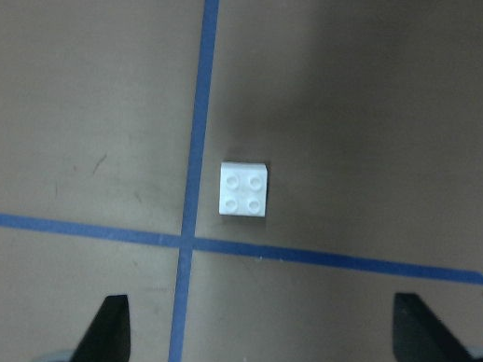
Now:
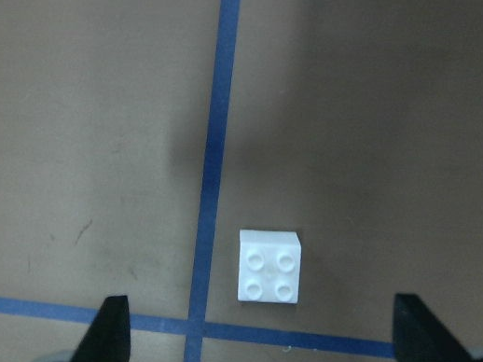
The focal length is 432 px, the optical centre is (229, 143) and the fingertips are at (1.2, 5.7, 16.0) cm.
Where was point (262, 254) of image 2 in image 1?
[237, 176]
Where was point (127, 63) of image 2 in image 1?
[134, 29]
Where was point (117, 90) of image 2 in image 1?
[127, 50]
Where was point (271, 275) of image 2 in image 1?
[244, 193]
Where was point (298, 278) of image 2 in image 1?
[265, 196]
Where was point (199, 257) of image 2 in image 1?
[189, 184]
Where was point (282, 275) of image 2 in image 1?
[253, 193]
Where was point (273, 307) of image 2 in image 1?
[247, 223]
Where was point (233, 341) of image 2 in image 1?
[216, 252]
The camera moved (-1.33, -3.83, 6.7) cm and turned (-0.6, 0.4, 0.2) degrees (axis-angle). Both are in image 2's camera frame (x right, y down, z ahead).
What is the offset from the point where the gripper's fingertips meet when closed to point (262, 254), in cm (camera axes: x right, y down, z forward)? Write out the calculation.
In image 1: (237, 176)
Lens distortion: small
With the camera's turn undone = (237, 176) rotated by (0.6, -0.4, -0.2) degrees = (234, 171)
Disparity in y = 171 - 254 = -83 px
Pixels from centre = 171 - 143 = 28 px
Depth = (focal length · move down - pixels from centre · move ahead) / disparity = (432 · (-3.83) - 28 · 6.7) / (-83) = (-1654.56 - 187.6) / (-83) = -1842.16 / (-83) = 22.2 cm
Right of the camera = (x - centre x) · depth / focal length = (262 - 229) · 22.2 / 432 = 1.7 cm
Down from the camera = (y - centre y) · depth / focal length = (254 - 143) · 22.2 / 432 = 5.7 cm
Offset = (right, down, depth) - fingertips = (1.7, 5.7, 22.2) - (1.2, 5.7, 16.0) = (0.5, 0.0, 6.2) cm
Would closing now pinch that exact spot? no
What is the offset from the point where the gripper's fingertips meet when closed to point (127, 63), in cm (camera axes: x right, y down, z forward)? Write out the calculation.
In image 1: (134, 29)
Lens distortion: small
With the camera's turn undone = (134, 29) rotated by (0.6, -0.4, -0.2) degrees = (130, 24)
Disparity in y = 24 - 63 = -39 px
Pixels from centre = 24 - 143 = -119 px
Depth = (focal length · move down - pixels from centre · move ahead) / disparity = (432 · (-3.83) - (-119) · 6.7) / (-39) = (-1654.56 - (-797.3)) / (-39) = -857.26 / (-39) = 22.0 cm
Right of the camera = (x - centre x) · depth / focal length = (127 - 229) · 22.0 / 432 = -5.2 cm
Down from the camera = (y - centre y) · depth / focal length = (63 - 143) · 22.0 / 432 = -4.1 cm
Offset = (right, down, depth) - fingertips = (-5.2, -4.1, 22.0) - (1.2, 5.7, 16.0) = (-6.4, -9.8, 6.0) cm
Would closing now pinch that exact spot? no
